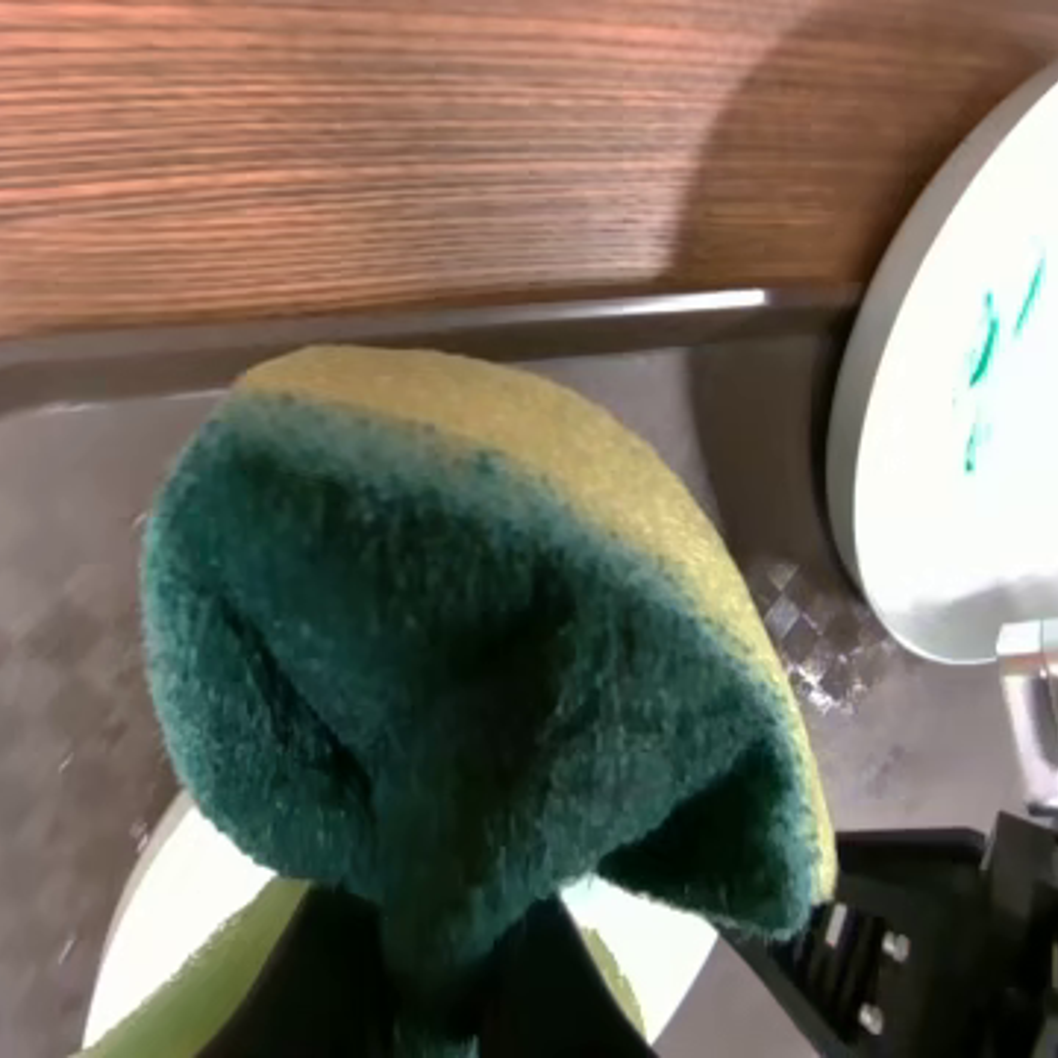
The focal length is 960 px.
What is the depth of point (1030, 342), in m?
0.274
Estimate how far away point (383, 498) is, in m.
0.069
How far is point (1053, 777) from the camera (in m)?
0.215
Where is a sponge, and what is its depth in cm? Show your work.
Pixel: (477, 709)
Edge pixels: (175, 759), (738, 580)
Size in the image = √((738 - 175)² + (759 - 580)²) = 591 px
Real size ≈ 4.9 cm
Depth = focal length × real size / size in the image = 960 × 4.9 / 591 = 8.0 cm
